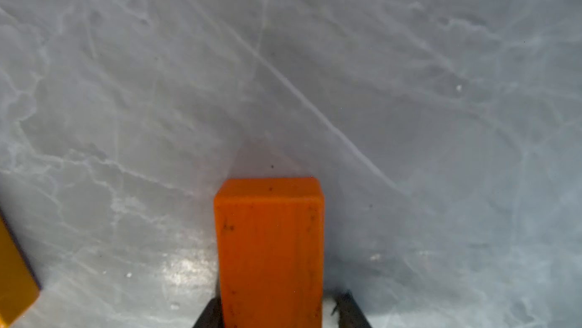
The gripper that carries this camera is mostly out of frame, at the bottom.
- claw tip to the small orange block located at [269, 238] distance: 4 cm
